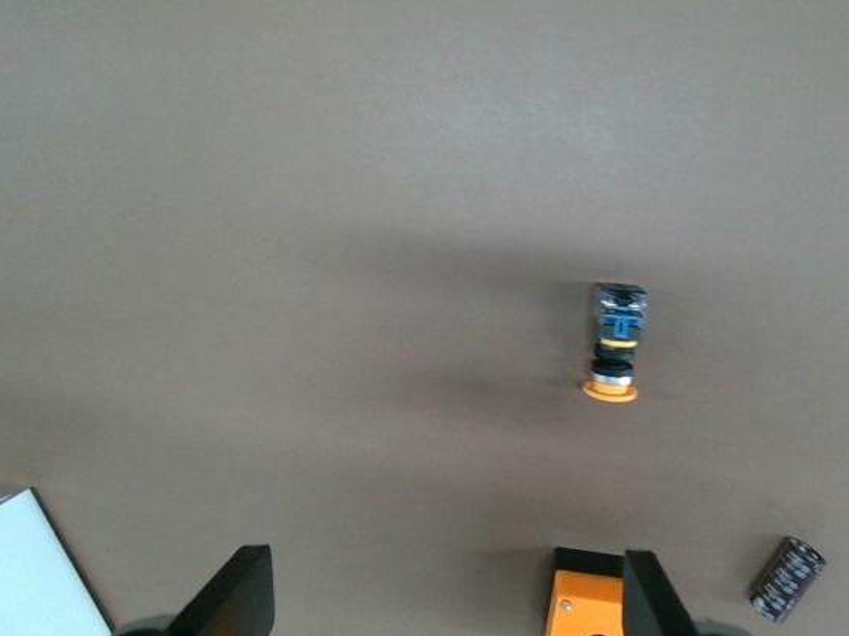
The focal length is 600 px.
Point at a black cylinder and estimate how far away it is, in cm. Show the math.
Location: (786, 577)
Edges: (759, 612), (809, 545)
Size in pixels = sqrt((809 - 759)**2 + (612 - 545)**2) = 84 px
Real size ~ 6.6 cm
Distance from the camera = focal length * real size / size in pixels = 600 * 6.6 / 84 = 47.1 cm
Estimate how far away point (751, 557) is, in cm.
48.4
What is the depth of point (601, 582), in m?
0.456
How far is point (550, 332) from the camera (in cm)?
44.8
